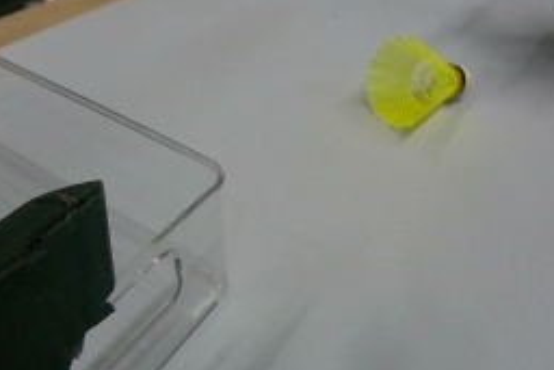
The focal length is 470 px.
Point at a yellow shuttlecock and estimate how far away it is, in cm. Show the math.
Location: (414, 81)
Opposite edges: (376, 114), (435, 54)
Span in the image = √((435 - 376)² + (114 - 54)²) = 84 px
Physical span ≈ 6.0 cm
Distance from the camera = focal length · physical span / span in the image = 470 · 6.0 / 84 = 33.6 cm
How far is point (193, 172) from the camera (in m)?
0.20
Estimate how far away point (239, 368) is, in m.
0.21
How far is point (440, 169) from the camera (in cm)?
31.8
